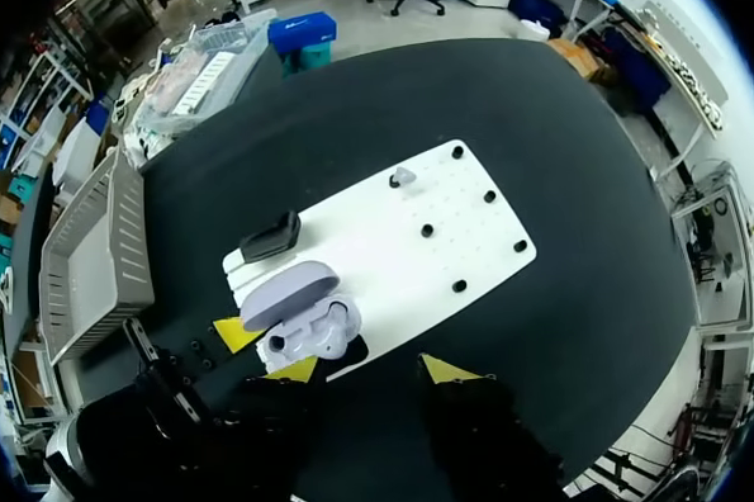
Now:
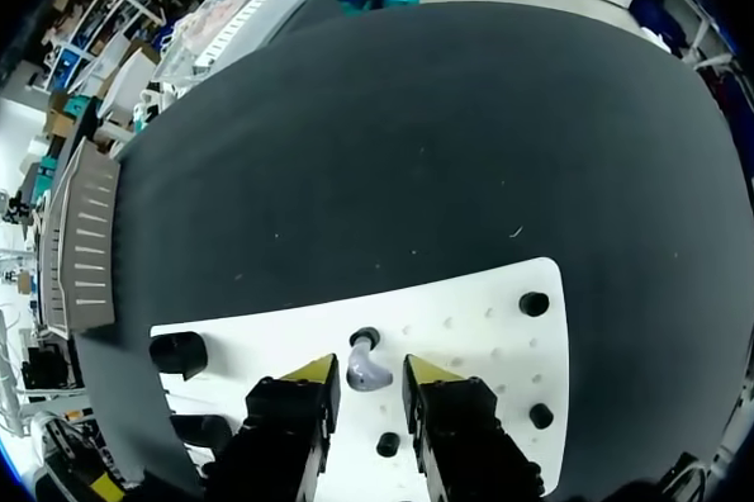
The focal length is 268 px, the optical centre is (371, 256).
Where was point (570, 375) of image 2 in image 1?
[496, 186]
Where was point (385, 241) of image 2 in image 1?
[386, 151]
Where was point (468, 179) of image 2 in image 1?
[412, 123]
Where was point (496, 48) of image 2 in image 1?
[409, 71]
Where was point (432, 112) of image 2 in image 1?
[389, 102]
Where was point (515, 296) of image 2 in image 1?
[449, 154]
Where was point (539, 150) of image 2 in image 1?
[439, 107]
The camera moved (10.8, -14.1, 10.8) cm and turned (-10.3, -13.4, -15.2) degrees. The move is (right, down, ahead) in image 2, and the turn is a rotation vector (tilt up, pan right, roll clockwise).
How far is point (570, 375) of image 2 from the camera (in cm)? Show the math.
In image 1: (496, 186)
Lens distortion: too large to triangulate
Depth ≈ 10.6 cm
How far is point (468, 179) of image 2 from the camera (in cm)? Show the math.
In image 1: (412, 123)
Lens distortion: too large to triangulate
Depth ≈ 12.9 cm
